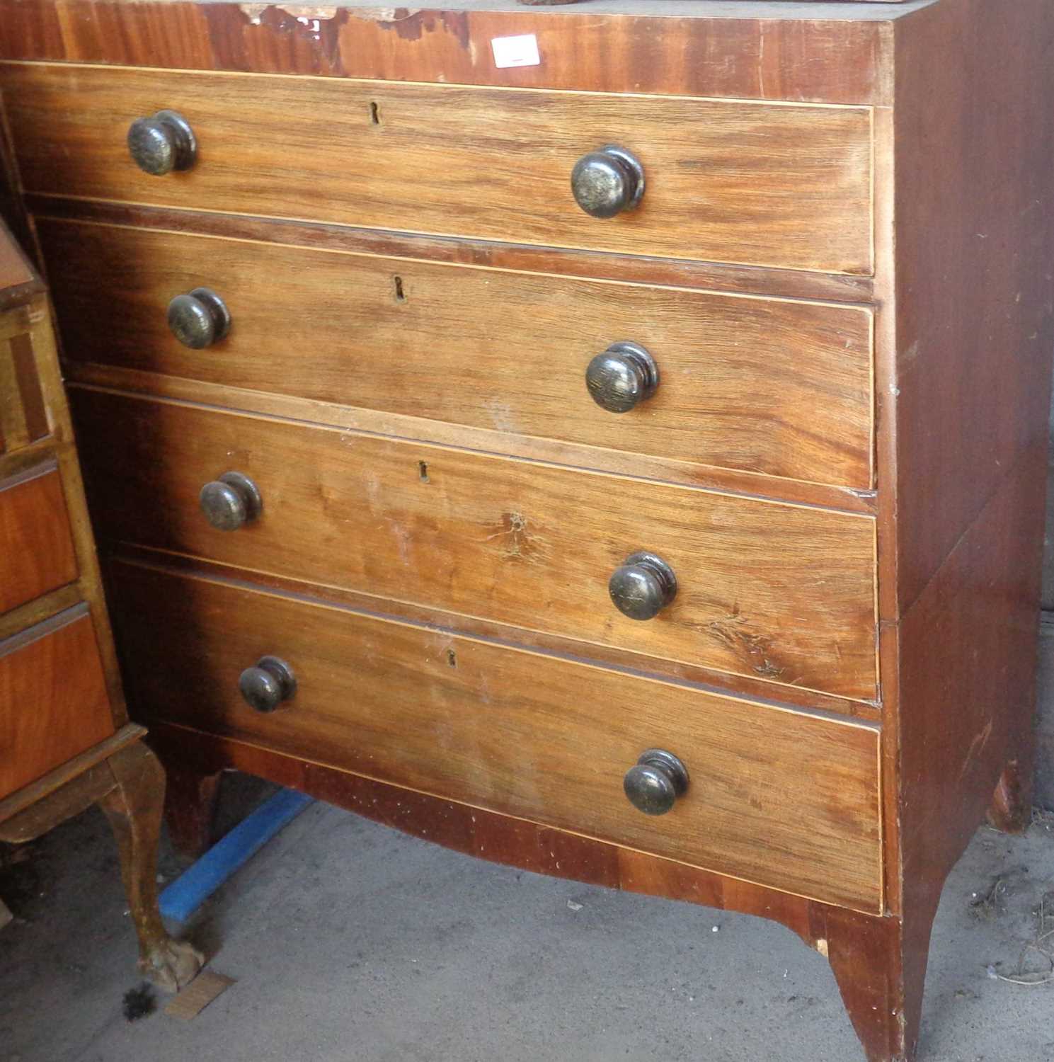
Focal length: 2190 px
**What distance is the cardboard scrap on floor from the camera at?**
251 centimetres, roughly.

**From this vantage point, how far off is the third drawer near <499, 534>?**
Maybe 221 centimetres.

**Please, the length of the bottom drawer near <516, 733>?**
82 centimetres, roughly.

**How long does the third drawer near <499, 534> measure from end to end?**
82 centimetres end to end.

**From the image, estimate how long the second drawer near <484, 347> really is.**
Around 79 centimetres, longest side.

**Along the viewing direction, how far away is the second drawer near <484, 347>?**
212 centimetres from the camera.

